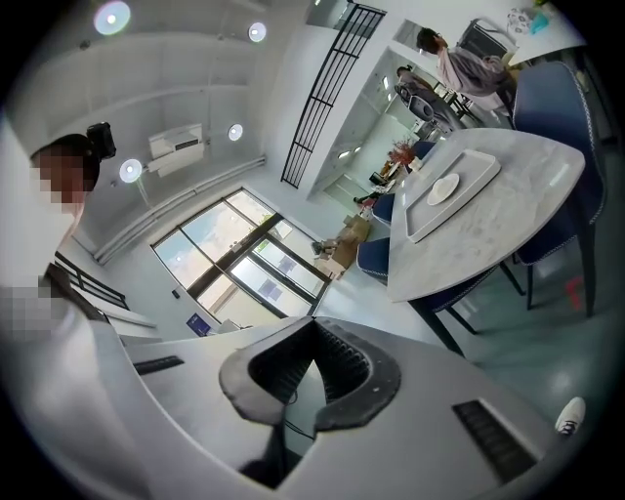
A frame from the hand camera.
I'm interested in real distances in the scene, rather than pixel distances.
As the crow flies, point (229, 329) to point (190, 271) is one hundred seventy-three centimetres.
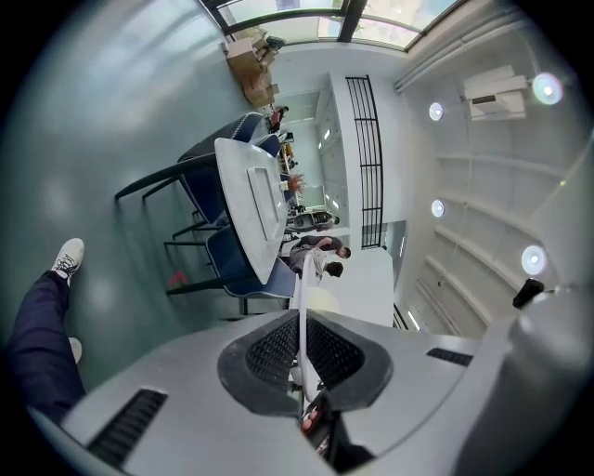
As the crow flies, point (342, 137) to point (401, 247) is four hundred sixty-seven centimetres.
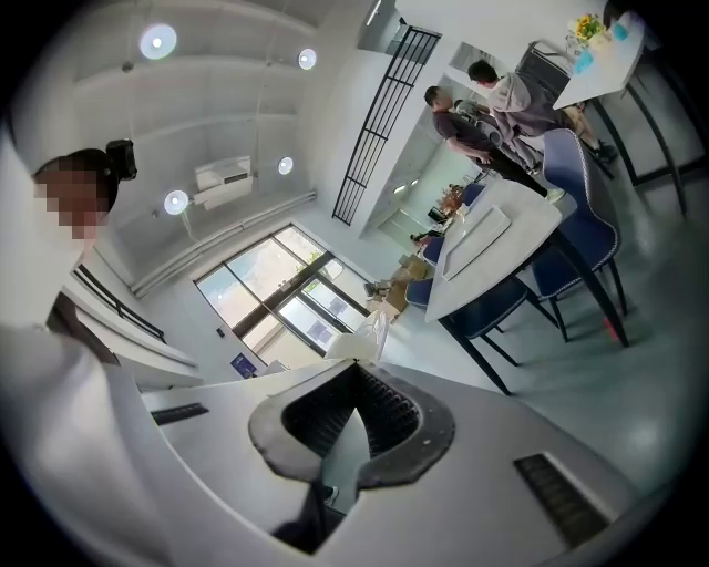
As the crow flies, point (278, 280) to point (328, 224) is two hundred forty-eight centimetres.
